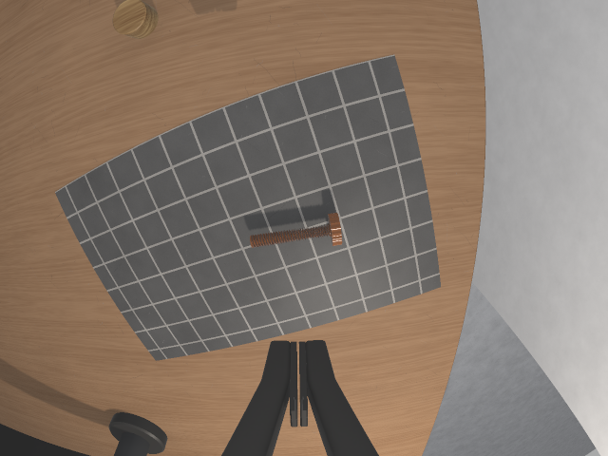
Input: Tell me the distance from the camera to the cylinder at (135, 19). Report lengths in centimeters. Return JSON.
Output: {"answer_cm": 15.8}
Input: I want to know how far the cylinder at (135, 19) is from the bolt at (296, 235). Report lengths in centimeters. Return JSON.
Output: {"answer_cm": 19.3}
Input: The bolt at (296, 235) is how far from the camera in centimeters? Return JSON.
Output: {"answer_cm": 22.9}
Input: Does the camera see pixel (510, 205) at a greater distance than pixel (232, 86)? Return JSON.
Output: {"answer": true}
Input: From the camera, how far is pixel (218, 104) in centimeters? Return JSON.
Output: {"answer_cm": 20.6}
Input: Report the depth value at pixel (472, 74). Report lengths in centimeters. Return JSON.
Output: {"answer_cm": 20.0}
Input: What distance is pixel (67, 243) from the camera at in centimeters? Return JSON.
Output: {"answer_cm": 24.3}
